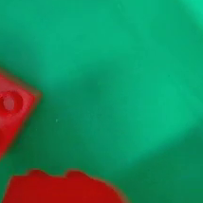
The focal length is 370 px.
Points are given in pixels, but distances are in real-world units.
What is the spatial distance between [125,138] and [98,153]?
0.044 feet

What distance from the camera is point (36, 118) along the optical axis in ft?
0.524

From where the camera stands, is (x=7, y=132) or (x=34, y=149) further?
(x=34, y=149)

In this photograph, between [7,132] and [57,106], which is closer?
[7,132]

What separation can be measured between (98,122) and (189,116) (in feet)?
0.122

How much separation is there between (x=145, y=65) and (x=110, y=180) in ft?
0.167

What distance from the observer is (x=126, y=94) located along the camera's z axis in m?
0.159

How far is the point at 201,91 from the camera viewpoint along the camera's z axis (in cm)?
12.6

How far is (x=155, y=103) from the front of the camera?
15.9cm

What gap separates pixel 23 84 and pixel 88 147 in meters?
0.039

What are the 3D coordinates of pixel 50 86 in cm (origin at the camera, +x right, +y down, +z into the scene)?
(-2.2, -0.6, 15.9)

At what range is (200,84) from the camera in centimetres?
12.1

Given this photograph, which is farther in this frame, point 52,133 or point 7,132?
point 52,133

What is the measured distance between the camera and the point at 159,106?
0.159 metres

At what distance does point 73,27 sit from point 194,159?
0.075m

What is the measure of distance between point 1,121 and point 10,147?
0.027 meters

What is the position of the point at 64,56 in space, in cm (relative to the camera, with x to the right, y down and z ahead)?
(-1.6, -1.9, 15.7)

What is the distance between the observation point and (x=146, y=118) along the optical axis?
160mm

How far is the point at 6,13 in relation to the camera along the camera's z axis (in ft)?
0.510

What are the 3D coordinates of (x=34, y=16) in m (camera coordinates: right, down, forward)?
(-0.028, -0.036, 0.156)

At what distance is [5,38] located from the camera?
0.513ft
